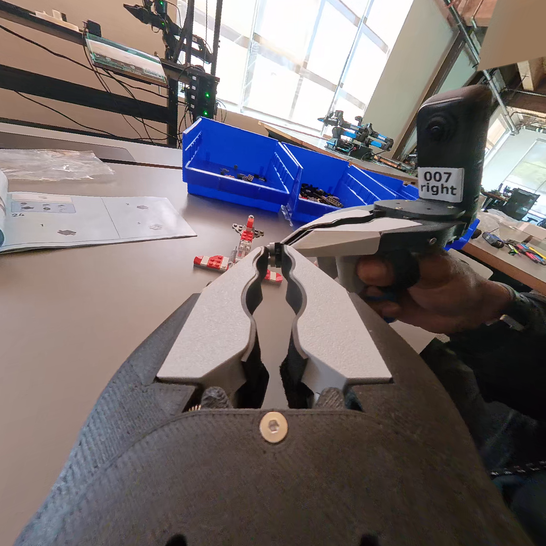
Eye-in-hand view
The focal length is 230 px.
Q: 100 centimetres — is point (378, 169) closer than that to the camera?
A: nope
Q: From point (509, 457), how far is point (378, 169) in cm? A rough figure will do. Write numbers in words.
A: two hundred seventeen centimetres
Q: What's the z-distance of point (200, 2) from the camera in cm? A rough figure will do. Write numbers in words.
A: one hundred ninety-seven centimetres
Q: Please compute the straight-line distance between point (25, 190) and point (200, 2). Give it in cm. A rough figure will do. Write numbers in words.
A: two hundred seventy-eight centimetres
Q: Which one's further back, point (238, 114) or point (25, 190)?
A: point (238, 114)
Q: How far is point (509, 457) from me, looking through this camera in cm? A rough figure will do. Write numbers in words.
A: twenty-one centimetres
